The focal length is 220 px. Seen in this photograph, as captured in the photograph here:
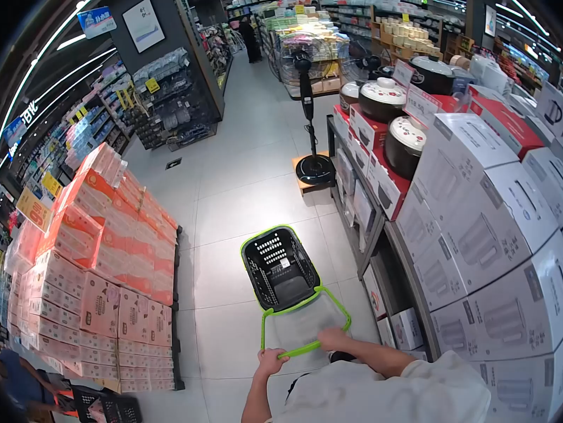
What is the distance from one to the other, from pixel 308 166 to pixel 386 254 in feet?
4.51

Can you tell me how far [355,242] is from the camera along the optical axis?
1.59 m

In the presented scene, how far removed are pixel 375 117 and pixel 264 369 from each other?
3.328ft

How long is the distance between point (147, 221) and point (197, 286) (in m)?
0.77

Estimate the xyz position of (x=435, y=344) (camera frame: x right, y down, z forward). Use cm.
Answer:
(53.7, 45.4, 49.8)

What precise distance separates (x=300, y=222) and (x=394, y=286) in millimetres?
1183

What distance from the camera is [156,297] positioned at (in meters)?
1.48

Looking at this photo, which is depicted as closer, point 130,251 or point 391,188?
point 391,188

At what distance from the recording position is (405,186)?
0.63m

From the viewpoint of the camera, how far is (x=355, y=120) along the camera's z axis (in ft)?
2.88

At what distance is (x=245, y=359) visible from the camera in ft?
5.05

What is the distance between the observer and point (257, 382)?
0.46 m

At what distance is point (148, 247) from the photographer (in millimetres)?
1533

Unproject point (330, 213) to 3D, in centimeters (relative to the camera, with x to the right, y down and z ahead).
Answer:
(45.2, 2.1, 197.3)

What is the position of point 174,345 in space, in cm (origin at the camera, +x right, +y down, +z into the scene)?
(-103.7, 124.1, 157.2)

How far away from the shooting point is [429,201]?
509 millimetres

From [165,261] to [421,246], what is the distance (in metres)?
1.95

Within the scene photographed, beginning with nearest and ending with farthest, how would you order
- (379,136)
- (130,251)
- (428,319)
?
(428,319)
(379,136)
(130,251)

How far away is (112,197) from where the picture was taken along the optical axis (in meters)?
1.22

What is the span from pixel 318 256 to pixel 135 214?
5.162 feet

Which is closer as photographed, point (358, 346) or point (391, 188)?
point (358, 346)

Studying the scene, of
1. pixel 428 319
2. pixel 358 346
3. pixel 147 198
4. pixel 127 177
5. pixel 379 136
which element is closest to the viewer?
pixel 358 346

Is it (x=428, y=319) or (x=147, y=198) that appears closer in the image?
(x=428, y=319)
